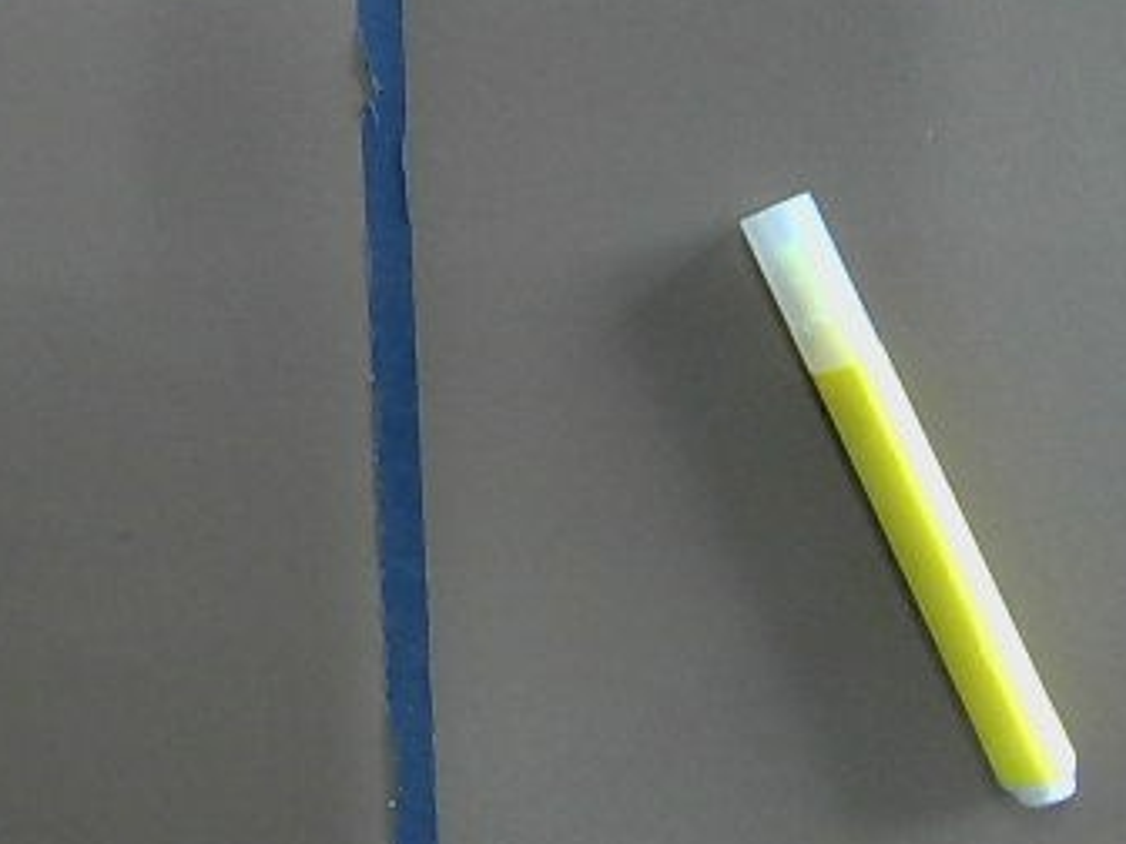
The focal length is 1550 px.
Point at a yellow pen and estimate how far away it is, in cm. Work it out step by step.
Position in the image: (909, 504)
Edges: (772, 208), (1052, 802)
Span in the image = sqrt((1052 - 772)^2 + (802 - 208)^2) = 657 px
Real span ≈ 13.3 cm
Depth = focal length * real span / span in the image = 1550 * 13.3 / 657 = 31.4 cm
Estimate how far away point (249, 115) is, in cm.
34.5
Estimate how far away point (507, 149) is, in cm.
33.9
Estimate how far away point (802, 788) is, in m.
0.328
